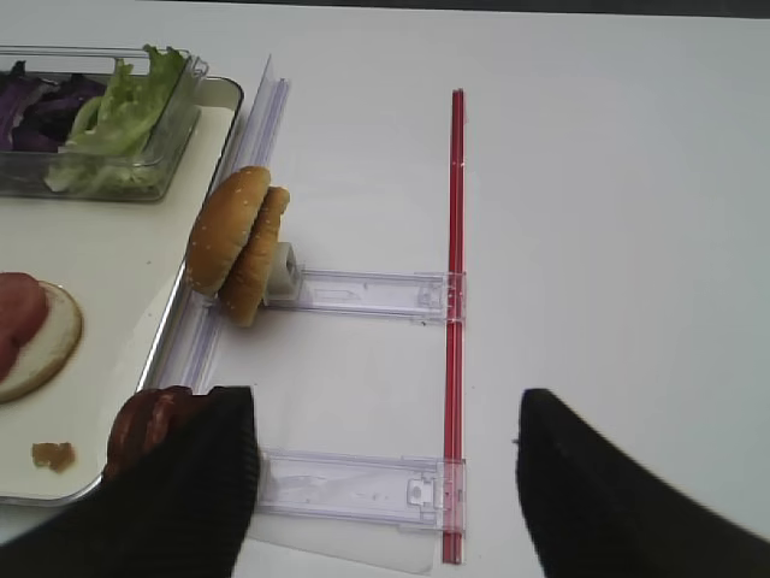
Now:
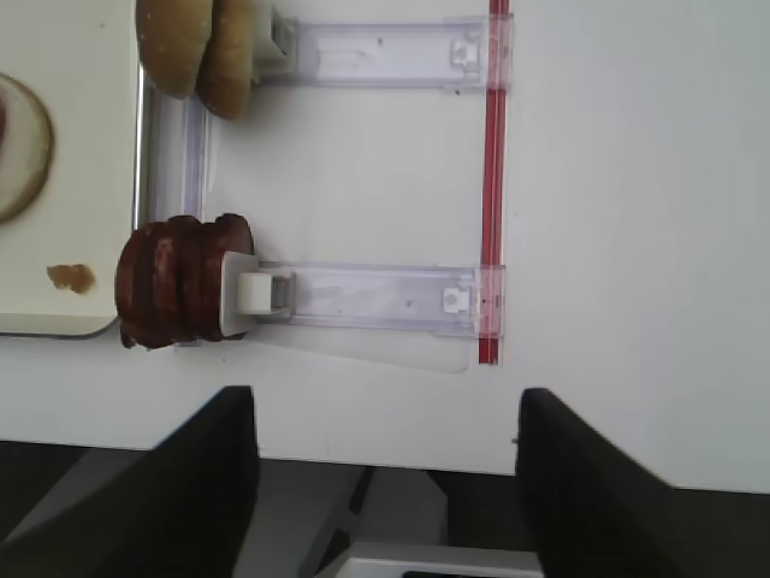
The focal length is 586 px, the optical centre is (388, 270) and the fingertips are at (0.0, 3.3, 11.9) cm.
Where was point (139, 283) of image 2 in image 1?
[135, 426]
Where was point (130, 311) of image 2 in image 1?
[119, 449]
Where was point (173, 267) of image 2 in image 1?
[169, 417]
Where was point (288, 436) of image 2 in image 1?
out of view
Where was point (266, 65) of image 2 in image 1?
[275, 292]
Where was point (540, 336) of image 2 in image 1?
[502, 534]
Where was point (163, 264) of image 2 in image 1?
[160, 412]
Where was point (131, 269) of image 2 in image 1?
[131, 415]
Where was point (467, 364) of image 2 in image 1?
[431, 562]
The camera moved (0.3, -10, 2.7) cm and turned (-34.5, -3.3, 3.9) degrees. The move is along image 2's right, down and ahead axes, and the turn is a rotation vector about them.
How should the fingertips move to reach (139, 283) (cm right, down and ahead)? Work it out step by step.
In image 1: (135, 426)
Lens distortion: small
With the camera's turn undone = (135, 426) rotated by (34.5, 3.3, -3.9) degrees = (170, 78)
Disparity in y = 78 − 283 = -205 px
Pixels from centre = 78 − 270 = -192 px
Depth = (focal length × move down − pixels from centre × move ahead) / disparity = (586 × (-10) − (-192) × 2.7) / (-205) = (-5860 − (-518.4)) / (-205) = -5341.6 / (-205) = 26.1 cm
Right of the camera ≈ -10.9 cm
Down from the camera ≈ 0.6 cm
Offset = (right, down, depth) − fingertips = (-10.9, 0.6, 26.1) − (0.0, 3.3, 11.9) = (-10.9, -2.7, 14.2) cm
If I closed now, would that point be between the fingertips? no
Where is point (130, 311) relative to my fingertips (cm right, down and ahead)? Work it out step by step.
In image 1: (119, 449)
Lens distortion: small
With the camera's turn undone = (119, 449) rotated by (34.5, 3.3, -3.9) degrees = (161, 102)
Disparity in y = 102 − 311 = -209 px
Pixels from centre = 102 − 270 = -168 px
Depth = (focal length × move down − pixels from centre × move ahead) / disparity = (586 × (-10) − (-168) × 2.7) / (-209) = (-5860 − (-453.6)) / (-209) = -5406.4 / (-209) = 25.9 cm
Right of the camera = (x − centre x) × depth / focal length = (130 − 388) × 25.9 / 586 = -11.4 cm
Down from the camera = (y − centre y) × depth / focal length = (311 − 270) × 25.9 / 586 = 1.8 cm
Offset = (right, down, depth) − fingertips = (-11.4, 1.8, 25.9) − (0.0, 3.3, 11.9) = (-11.4, -1.5, 14.0) cm
If I closed now, would that point be between the fingertips? no
